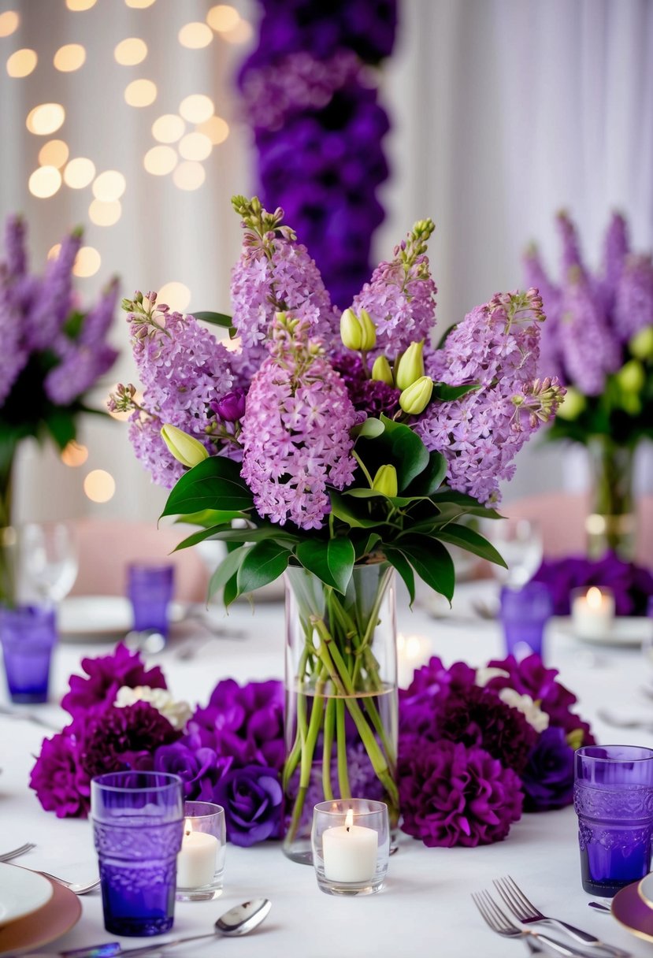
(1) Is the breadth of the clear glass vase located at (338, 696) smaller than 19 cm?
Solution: yep
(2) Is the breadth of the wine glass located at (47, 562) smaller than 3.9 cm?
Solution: nope
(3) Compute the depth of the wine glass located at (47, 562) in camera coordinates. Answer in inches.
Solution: 87.7 in
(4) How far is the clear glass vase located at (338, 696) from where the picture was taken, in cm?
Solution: 145.7 cm
